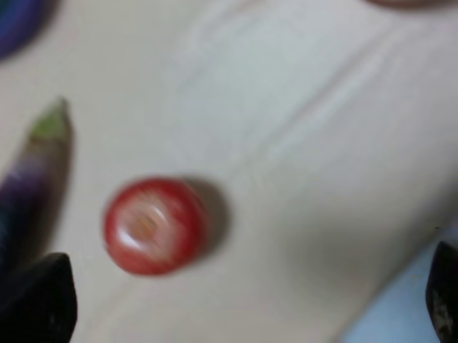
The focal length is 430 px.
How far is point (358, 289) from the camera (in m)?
0.35
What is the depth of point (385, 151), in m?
0.37
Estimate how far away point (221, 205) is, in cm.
35.6
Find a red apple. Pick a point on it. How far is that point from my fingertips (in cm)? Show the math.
Where the fingertips would meet: at (245, 279), depth ≈ 12.4 cm
Red apple: at (157, 225), depth ≈ 28.6 cm
Ahead = object depth - fingertip depth = 28.6 - 12.4 = 16.2 cm
Right of the fingertips ≈ -5.4 cm
Down from the fingertips ≈ 0.4 cm
Straight-line distance = sqrt(ahead^2 + right^2 + down^2) = sqrt(16.2^2 + (-5.4)^2 + 0.4^2) = 17.1 cm
